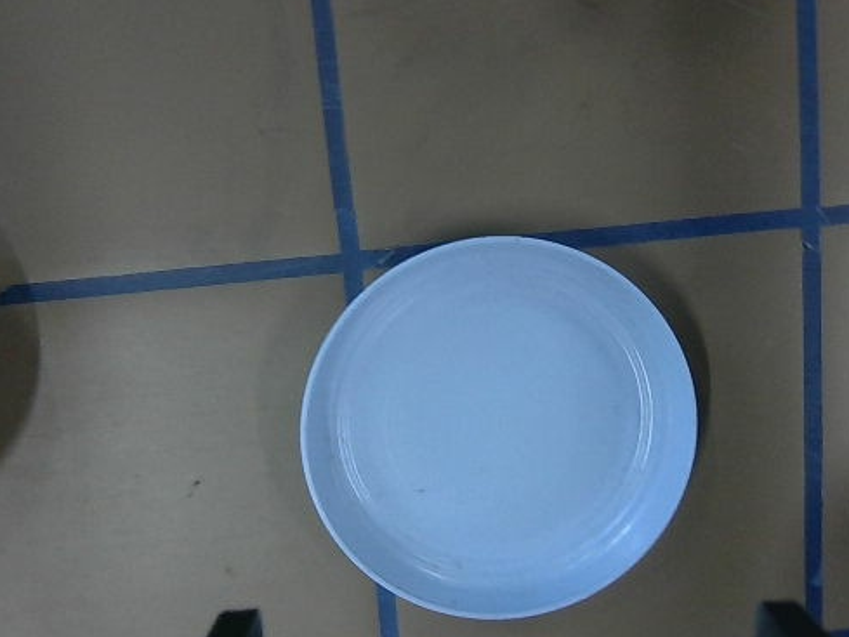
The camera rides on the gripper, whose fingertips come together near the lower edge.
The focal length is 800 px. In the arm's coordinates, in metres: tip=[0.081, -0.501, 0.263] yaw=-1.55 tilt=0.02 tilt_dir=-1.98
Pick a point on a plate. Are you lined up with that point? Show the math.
Plate: at (500, 398)
Spot straight below the gripper: (460, 392)
Gap right in the image ≈ 0.022 m
Gap up in the image ≈ -0.003 m
Image right, in the arm's axes = (cos(yaw), sin(yaw)) = (cos(-1.55), sin(-1.55)) = (0.021, -1.000)
Image up, in the arm's axes = (-sin(yaw), cos(yaw)) = (1.000, 0.021)
Move = gap right * image right + gap up * image up = 0.022 * (0.021, -1.000) + (-0.003) * (1.000, 0.021) = (-0.003, -0.022) m
Goal = tip + move = (0.081, -0.501) + (-0.003, -0.022) = (0.078, -0.523) m
Distance to move = sqrt((-0.003)^2 + (-0.022)^2) = 0.022 m
Lined up (within 0.02 m)? 0.022 >= 0.02, so no
